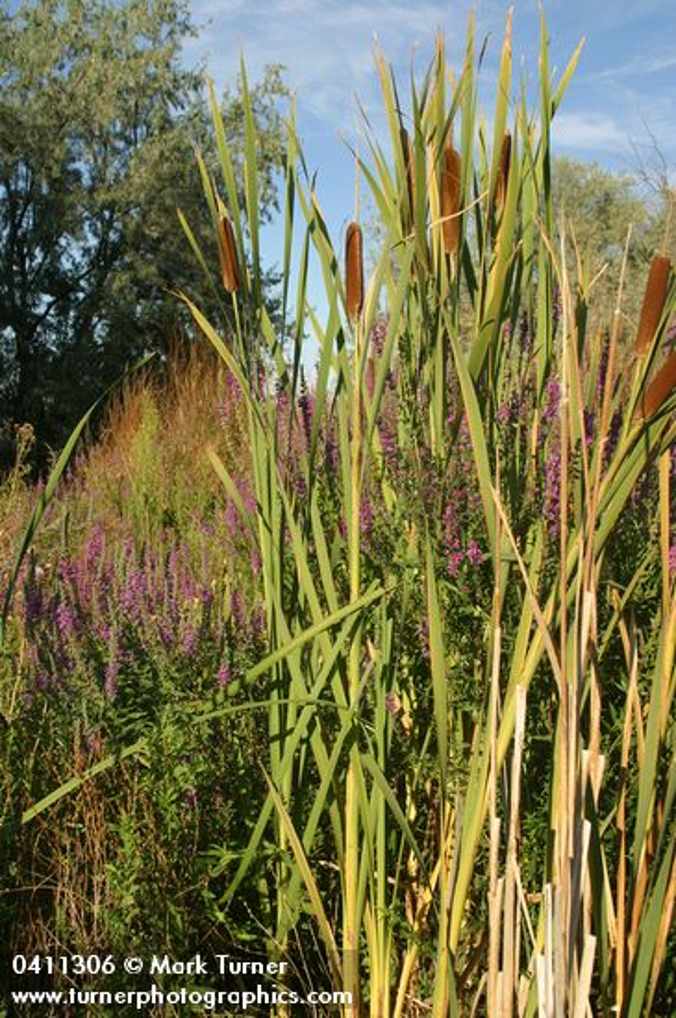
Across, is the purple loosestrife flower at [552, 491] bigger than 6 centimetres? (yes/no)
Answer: No
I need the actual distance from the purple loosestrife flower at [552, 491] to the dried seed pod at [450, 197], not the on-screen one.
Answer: I'd say 53.3 centimetres.
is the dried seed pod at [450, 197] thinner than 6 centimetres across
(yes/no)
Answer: Yes
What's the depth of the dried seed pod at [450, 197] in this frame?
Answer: Estimated at 264.8 centimetres.
